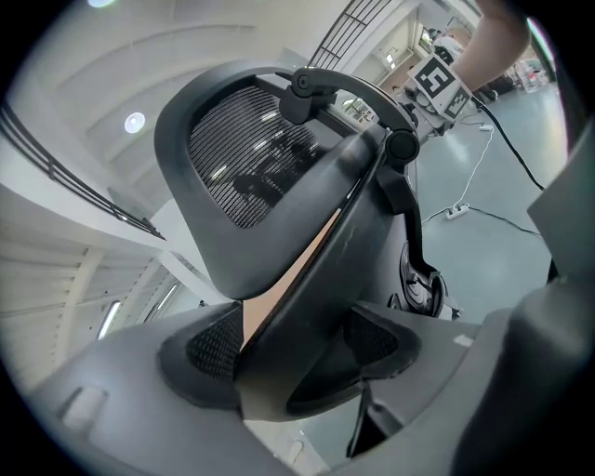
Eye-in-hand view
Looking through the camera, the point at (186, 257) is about 2.89 m away.
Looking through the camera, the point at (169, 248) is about 2.46 m away.
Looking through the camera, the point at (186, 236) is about 2.99 m away.
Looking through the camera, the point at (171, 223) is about 2.89 m away.
